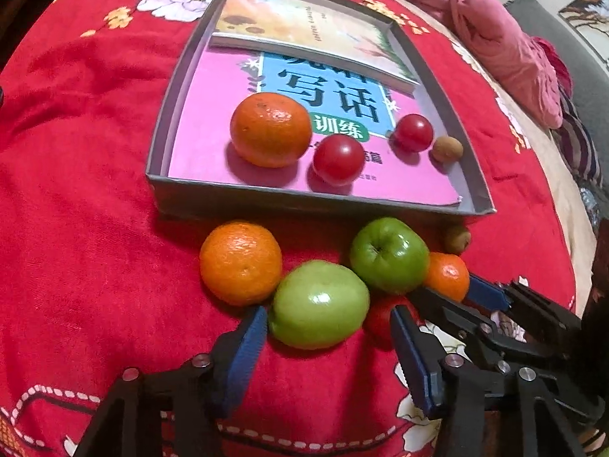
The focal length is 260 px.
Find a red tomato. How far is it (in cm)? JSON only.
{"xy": [337, 163], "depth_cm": 13.1}
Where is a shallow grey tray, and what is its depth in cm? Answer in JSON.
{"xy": [178, 198], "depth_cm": 9.3}
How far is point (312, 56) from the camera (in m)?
0.176
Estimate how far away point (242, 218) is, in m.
0.122
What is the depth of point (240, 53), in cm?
15.2
